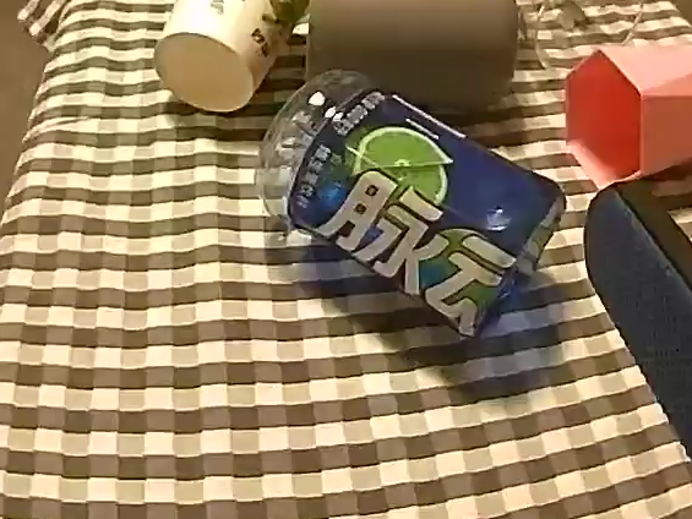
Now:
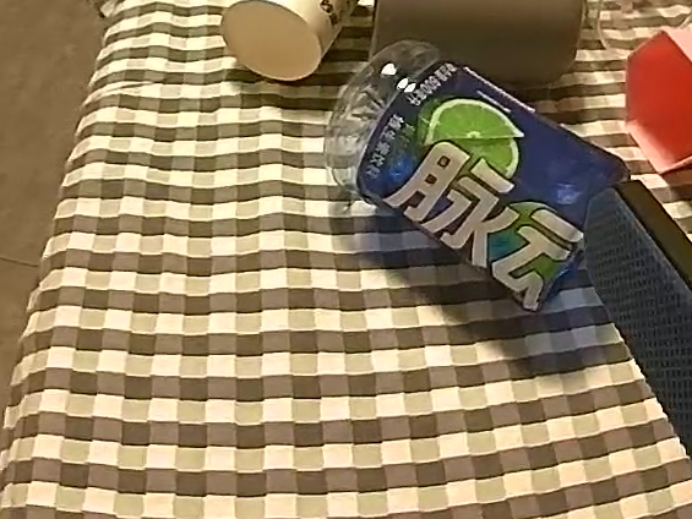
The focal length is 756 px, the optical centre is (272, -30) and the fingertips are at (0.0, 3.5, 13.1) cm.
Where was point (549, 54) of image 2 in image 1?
[485, 77]
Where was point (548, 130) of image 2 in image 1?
[477, 155]
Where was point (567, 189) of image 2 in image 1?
[499, 214]
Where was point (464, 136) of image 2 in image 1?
[392, 164]
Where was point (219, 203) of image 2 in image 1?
[155, 237]
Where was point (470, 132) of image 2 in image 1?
[398, 160]
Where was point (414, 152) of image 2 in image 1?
[343, 181]
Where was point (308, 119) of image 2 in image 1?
[243, 150]
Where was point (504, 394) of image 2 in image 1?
[445, 420]
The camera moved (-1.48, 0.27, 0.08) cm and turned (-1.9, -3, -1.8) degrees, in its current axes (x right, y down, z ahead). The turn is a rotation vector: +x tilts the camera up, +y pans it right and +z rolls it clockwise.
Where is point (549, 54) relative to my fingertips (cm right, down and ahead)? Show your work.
Match in image 1: (485, 77)
Lens distortion: too large to triangulate
Depth by eye ≈ 34.8 cm
Right of the camera ≈ 13.4 cm
Down from the camera ≈ 4.1 cm
Offset = (right, down, depth) - fingertips = (13.4, 4.1, 34.8) - (0.0, 3.5, 13.1) = (13.4, 0.6, 21.7) cm
Between the fingers? no
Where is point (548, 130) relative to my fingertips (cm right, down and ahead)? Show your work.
Match in image 1: (477, 155)
Lens distortion: too large to triangulate
Depth by eye ≈ 26.2 cm
Right of the camera ≈ 10.2 cm
Down from the camera ≈ 5.9 cm
Offset = (right, down, depth) - fingertips = (10.2, 5.9, 26.2) - (0.0, 3.5, 13.1) = (10.2, 2.4, 13.1) cm
Between the fingers? no
